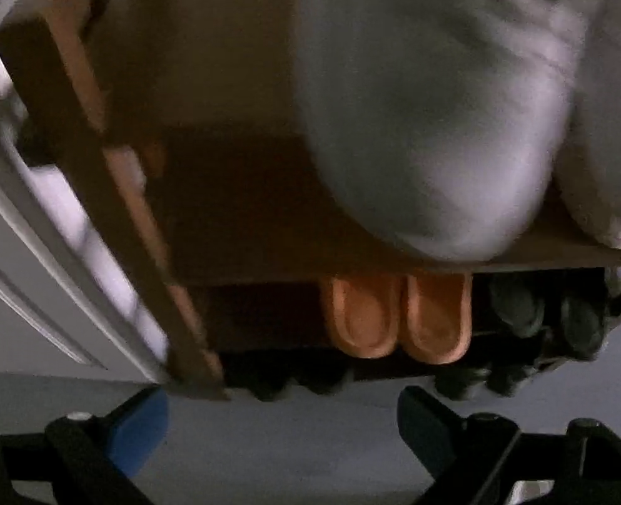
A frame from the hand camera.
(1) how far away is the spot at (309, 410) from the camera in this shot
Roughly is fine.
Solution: The depth is 77 cm.
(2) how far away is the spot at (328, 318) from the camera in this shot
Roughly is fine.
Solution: The depth is 55 cm.
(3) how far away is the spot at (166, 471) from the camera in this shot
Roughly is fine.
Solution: The depth is 70 cm.
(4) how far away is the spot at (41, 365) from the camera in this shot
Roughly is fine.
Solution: The depth is 64 cm.
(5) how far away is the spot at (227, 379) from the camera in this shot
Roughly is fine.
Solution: The depth is 70 cm.
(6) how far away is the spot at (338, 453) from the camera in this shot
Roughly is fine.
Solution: The depth is 73 cm.
